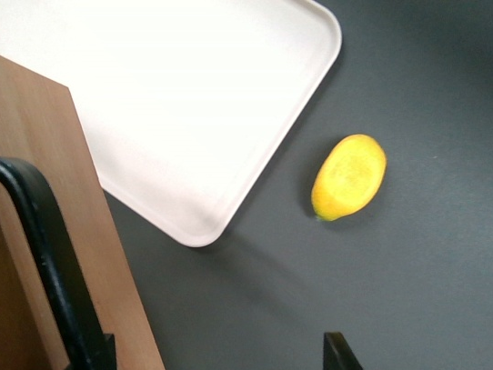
Question: How much left-right adjustment before the fingers are lined up with the yellow lemon at (350,175), in cm?
Answer: Right: 10.8cm.

Question: After a 30cm push forward along its pointing axis, is the end effector still shy of the yellow lemon at (350,175)? Reply YES or NO.
Answer: NO.

